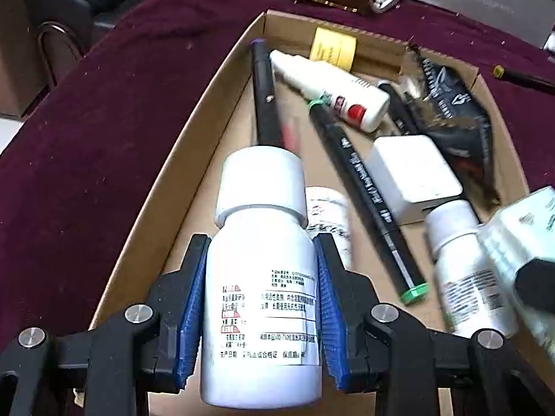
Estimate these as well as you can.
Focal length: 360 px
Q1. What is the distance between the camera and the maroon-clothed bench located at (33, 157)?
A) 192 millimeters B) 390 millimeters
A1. A)

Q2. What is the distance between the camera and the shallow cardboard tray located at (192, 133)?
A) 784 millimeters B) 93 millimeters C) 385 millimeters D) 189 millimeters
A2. D)

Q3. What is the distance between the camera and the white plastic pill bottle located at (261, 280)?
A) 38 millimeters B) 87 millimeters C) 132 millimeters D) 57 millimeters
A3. B)

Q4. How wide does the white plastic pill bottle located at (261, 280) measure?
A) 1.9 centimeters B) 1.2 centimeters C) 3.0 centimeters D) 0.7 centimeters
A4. C)

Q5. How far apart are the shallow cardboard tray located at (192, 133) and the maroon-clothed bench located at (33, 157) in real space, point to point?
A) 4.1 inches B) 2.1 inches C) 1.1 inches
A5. A)

